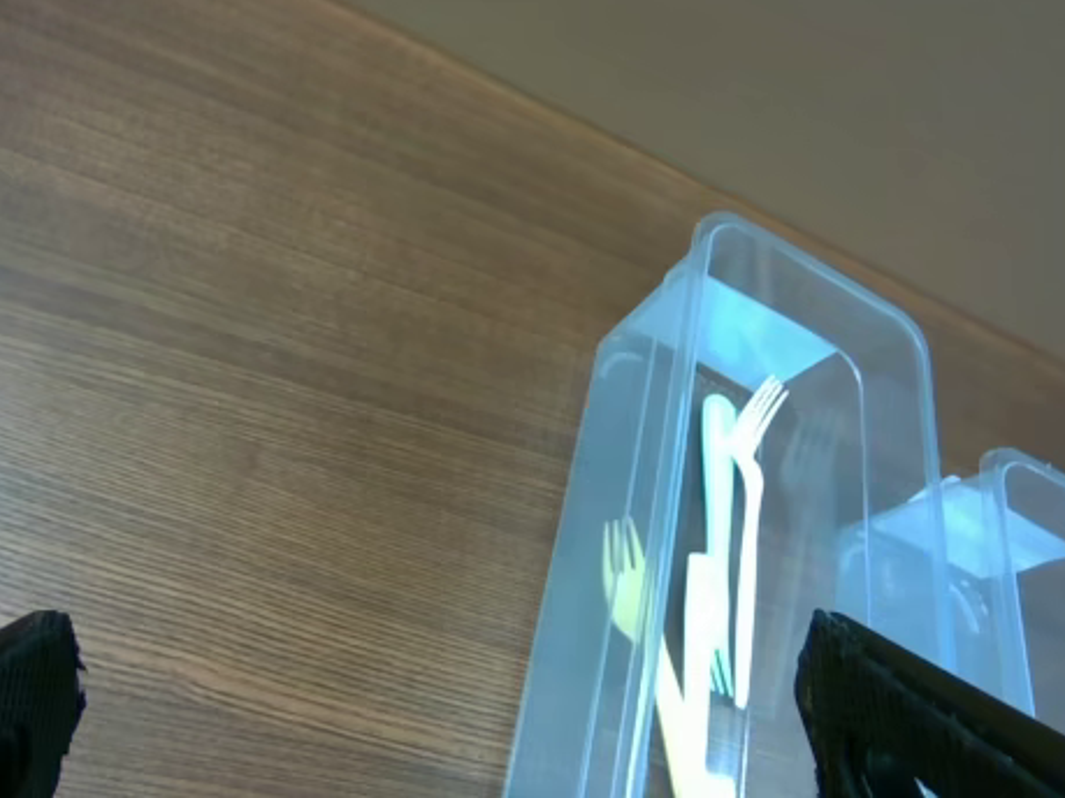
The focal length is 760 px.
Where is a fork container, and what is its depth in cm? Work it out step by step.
Position in the image: (752, 314)
Opposite edges: (568, 494), (945, 570)
Span in pixels = sqrt((945 - 568)**2 + (570 - 494)**2) = 385 px
Actual span ~ 17.1 cm
Depth = focal length * actual span / span in pixels = 760 * 17.1 / 385 = 33.8 cm
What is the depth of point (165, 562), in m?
0.283
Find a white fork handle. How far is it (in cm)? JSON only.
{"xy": [748, 472], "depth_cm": 39.8}
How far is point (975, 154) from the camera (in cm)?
45.0
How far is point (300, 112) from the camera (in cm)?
39.8
